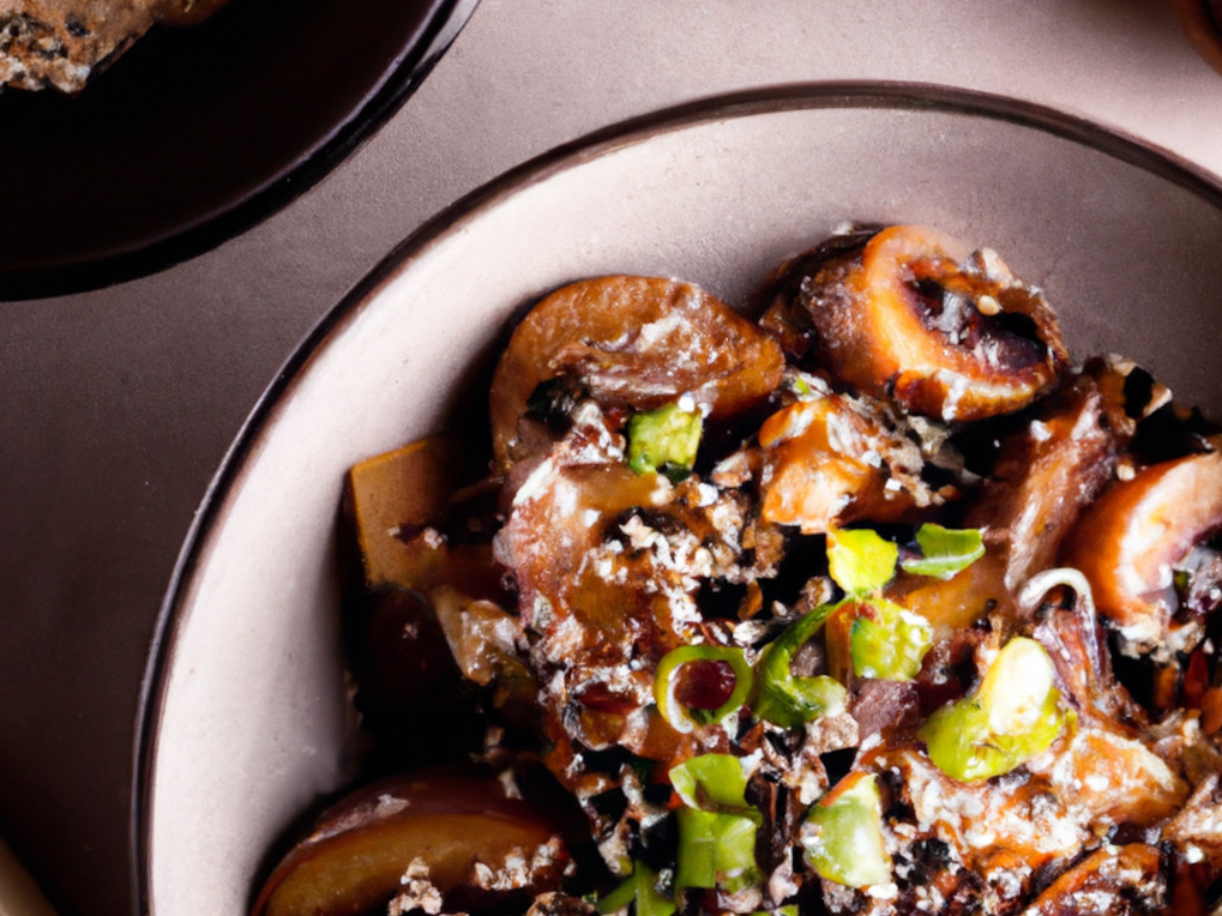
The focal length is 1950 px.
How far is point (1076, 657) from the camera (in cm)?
26.9
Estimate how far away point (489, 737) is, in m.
0.27
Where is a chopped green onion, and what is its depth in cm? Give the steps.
Pixel: (999, 716)
Edges: (941, 771), (1052, 664)
Span in pixels = sqrt((1052 - 941)^2 + (771 - 664)^2) = 154 px
Actual span ≈ 2.0 cm
Distance = focal length * actual span / span in pixels = 1950 * 2.0 / 154 = 25.3 cm
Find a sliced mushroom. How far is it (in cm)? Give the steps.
Pixel: (407, 853)
Edges: (258, 896), (548, 819)
Span in pixels = sqrt((548 - 258)^2 + (896 - 819)^2) = 300 px
Actual span ≈ 4.1 cm
Distance = focal length * actual span / span in pixels = 1950 * 4.1 / 300 = 26.6 cm
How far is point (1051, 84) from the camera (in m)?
0.32
